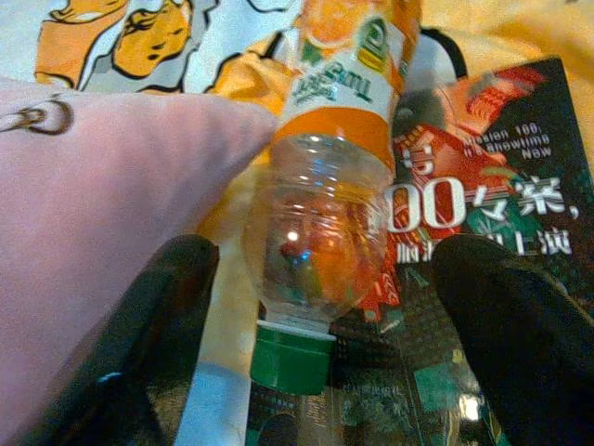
Operator: Which object lies further away from the lens, the spot at [57, 171] or the dark magazine at [416, 321]?
Robot: The dark magazine at [416, 321]
Operator: I want to know how far the spot at [450, 175] is from the camera. A rough figure will do.
Robot: Roughly 16 cm
Operator: The plastic juice bottle at [324, 200] — depth? A rough figure will do.
Robot: Roughly 13 cm
Operator: For the log: distance between the plastic juice bottle at [324, 200] and the spot at [554, 293]? A rough figure will do.
Robot: Roughly 8 cm
Operator: Which object has the greater depth, the spot at [316, 121] or the spot at [561, 292]?
Robot: The spot at [316, 121]
Operator: How far into the scene is the spot at [18, 86], counting from the camera? A rough figure will do.
Robot: Roughly 14 cm
